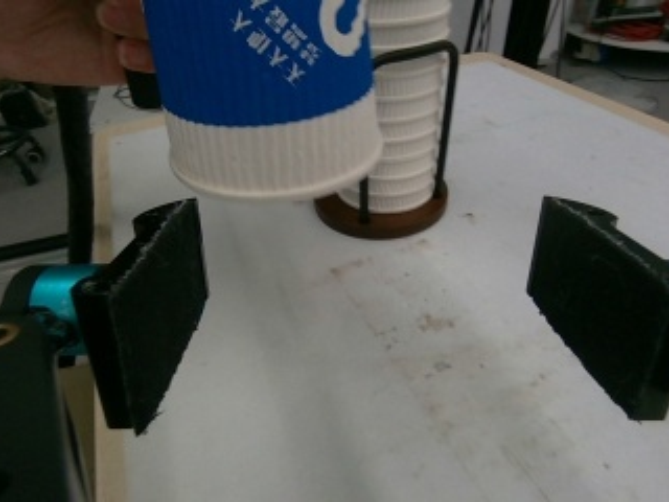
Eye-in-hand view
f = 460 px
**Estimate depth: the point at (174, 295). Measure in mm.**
~92 mm

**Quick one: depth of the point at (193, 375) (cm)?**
~24.9 cm

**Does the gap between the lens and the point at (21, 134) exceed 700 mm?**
yes

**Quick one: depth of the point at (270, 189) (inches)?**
~5.3 in

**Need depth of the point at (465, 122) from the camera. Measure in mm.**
~489 mm

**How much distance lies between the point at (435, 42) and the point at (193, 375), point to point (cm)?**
~23.8 cm

